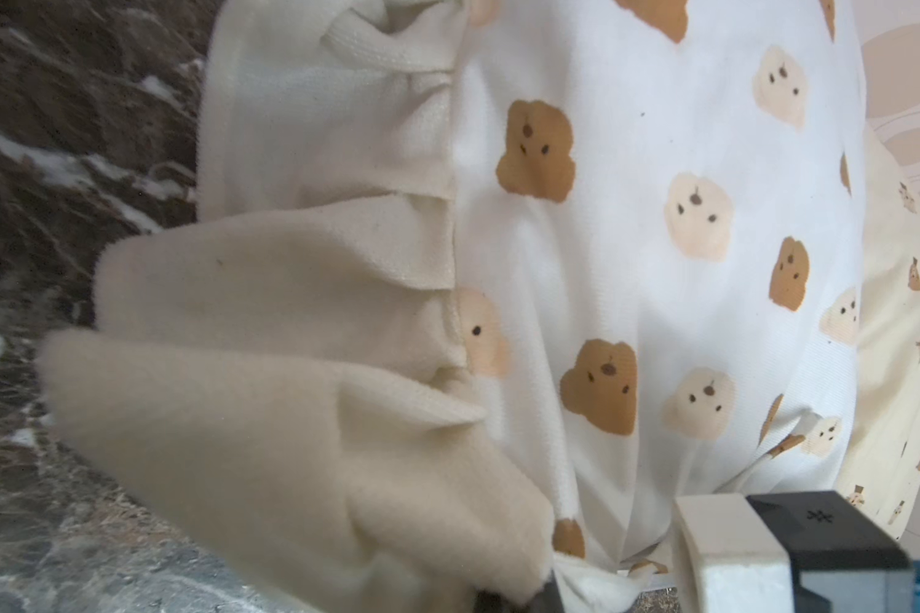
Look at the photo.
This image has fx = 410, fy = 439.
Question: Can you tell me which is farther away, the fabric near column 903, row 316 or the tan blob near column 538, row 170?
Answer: That would be the fabric.

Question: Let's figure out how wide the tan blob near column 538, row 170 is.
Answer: Around 2.1 cm, I'd say.

